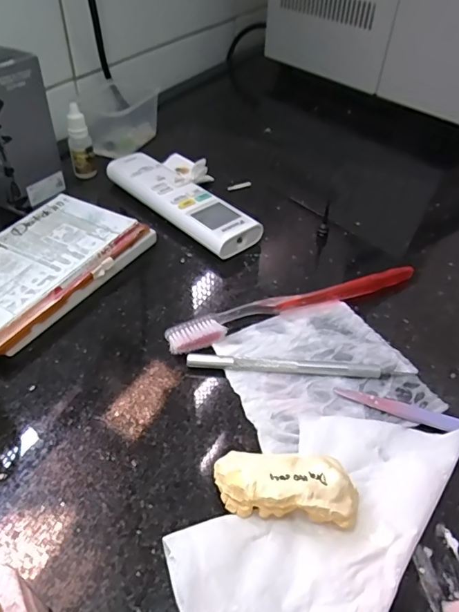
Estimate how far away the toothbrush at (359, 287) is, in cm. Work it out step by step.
Edges: (169, 345), (410, 266)
True size across the line of sight ≈ 17.6 cm
Apparent size = sqrt((410 - 169)^2 + (345 - 266)^2) = 254 px
Focal length ≈ 450 px
Distance = focal length * true size / apparent size = 450 * 17.6 / 254 = 31.2 cm
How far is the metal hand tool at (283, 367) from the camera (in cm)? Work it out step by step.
Edges: (186, 360), (404, 374)
True size across the line of sight ≈ 13.3 cm
Apparent size = sqrt((404 - 186)^2 + (374 - 360)^2) = 218 px
Distance = focal length * true size / apparent size = 450 * 13.3 / 218 = 27.5 cm
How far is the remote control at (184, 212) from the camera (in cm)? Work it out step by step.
Edges: (112, 160), (250, 247)
True size across the line of sight ≈ 14.7 cm
Apparent size = sqrt((250 - 112)^2 + (247 - 160)^2) = 163 px
Distance = focal length * true size / apparent size = 450 * 14.7 / 163 = 40.6 cm
